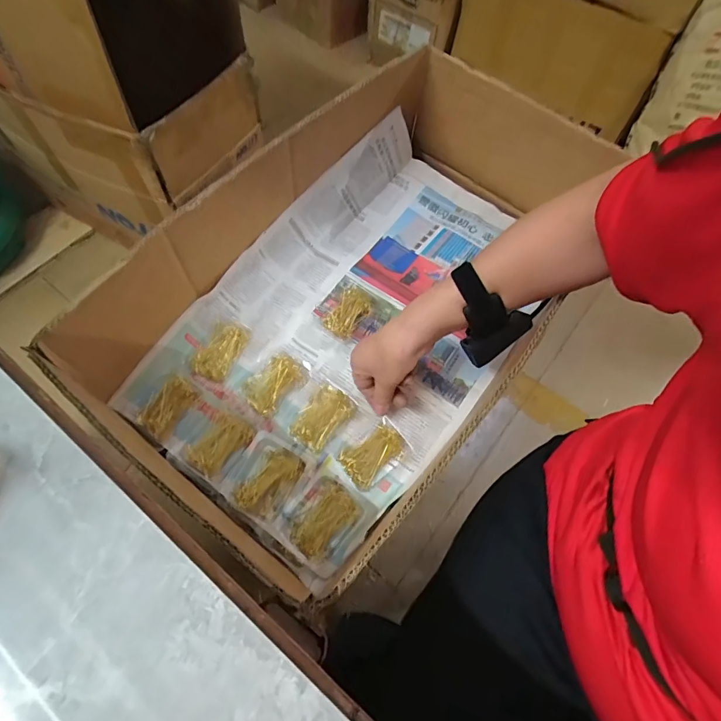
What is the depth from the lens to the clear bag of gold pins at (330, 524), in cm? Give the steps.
Edge pixels: (346, 488), (299, 551)
Actual size across the view ≈ 8.4 cm
Apparent size = √((346 - 299)² + (551 - 488)²) = 79 px
Focal length ≈ 450 px
Distance from the camera = focal length · actual size / apparent size = 450 · 8.4 / 79 = 47.8 cm
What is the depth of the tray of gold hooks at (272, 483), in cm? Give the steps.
Edge pixels: (294, 450), (246, 517)
Actual size across the view ≈ 9.0 cm
Apparent size = √((294 - 246)² + (517 - 450)²) = 82 px
Distance from the camera = focal length · actual size / apparent size = 450 · 9.0 / 82 = 49.4 cm
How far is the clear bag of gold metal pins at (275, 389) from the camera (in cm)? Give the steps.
Edge pixels: (296, 359), (251, 407)
Actual size across the view ≈ 7.7 cm
Apparent size = √((296 - 251)² + (407 - 359)²) = 66 px
Distance from the camera = focal length · actual size / apparent size = 450 · 7.7 / 66 = 52.5 cm
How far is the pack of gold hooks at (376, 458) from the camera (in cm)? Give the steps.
Edge pixels: (347, 475), (399, 431)
Actual size across the view ≈ 7.7 cm
Apparent size = √((399 - 347)² + (475 - 431)²) = 68 px
Distance from the camera = focal length · actual size / apparent size = 450 · 7.7 / 68 = 51.0 cm
